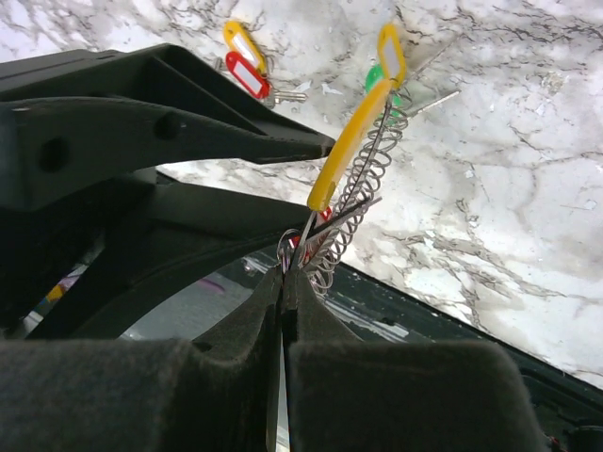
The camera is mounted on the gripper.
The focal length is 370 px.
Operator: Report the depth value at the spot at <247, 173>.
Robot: approximately 0.400 metres
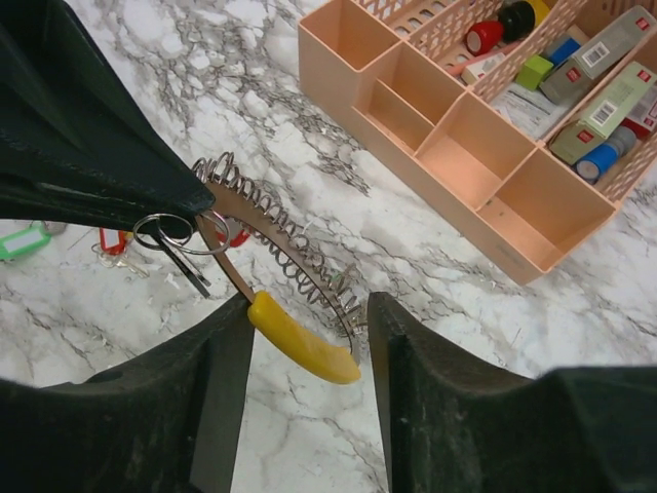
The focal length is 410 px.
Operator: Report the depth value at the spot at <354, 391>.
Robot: approximately 0.349 metres
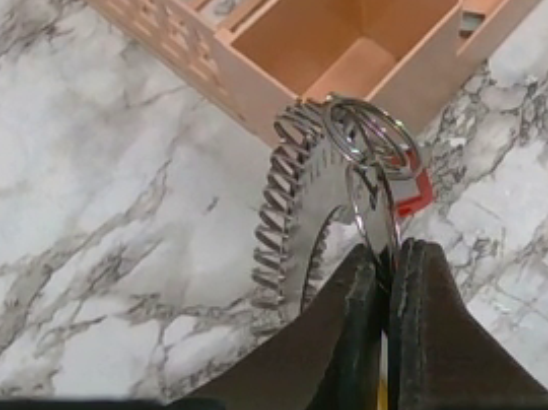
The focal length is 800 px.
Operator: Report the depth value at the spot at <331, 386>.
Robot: approximately 0.084 metres
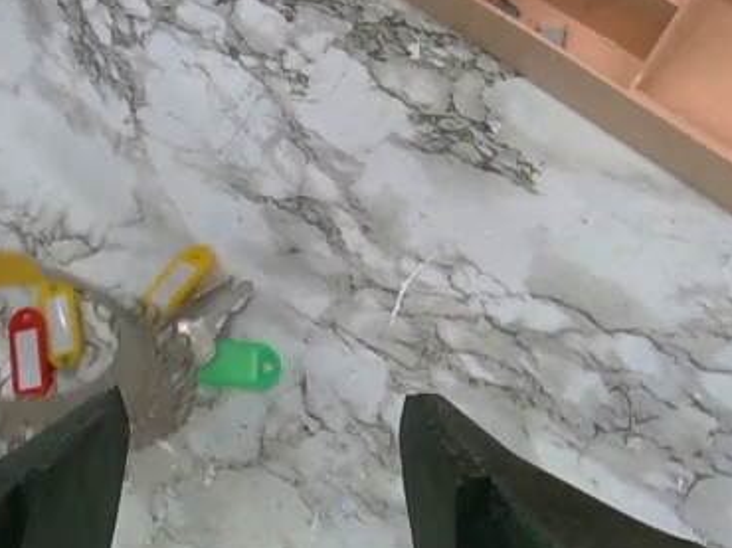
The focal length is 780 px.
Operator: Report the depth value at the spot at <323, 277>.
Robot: approximately 0.366 metres
